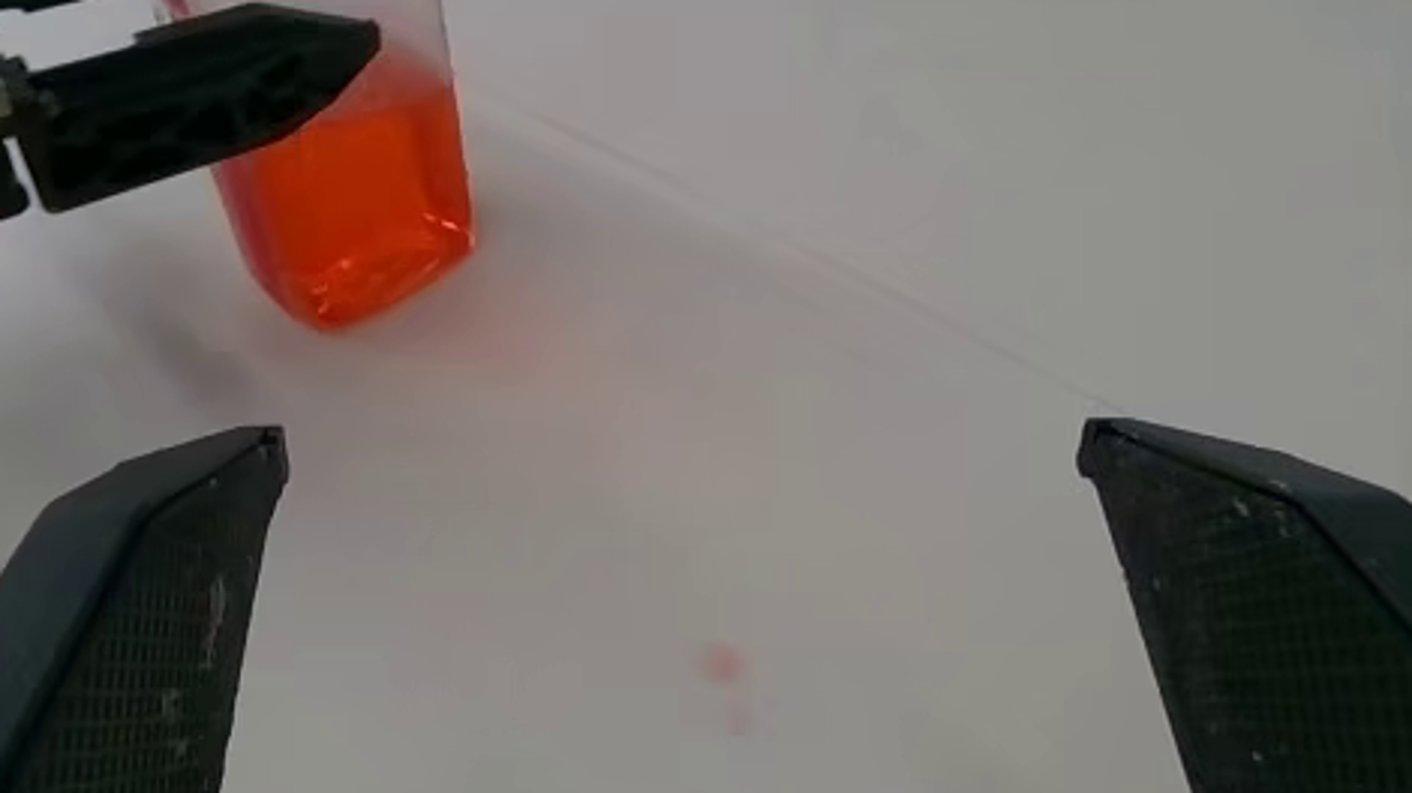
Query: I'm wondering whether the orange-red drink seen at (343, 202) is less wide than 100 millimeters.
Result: yes
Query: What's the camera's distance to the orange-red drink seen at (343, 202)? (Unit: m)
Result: 0.271 meters
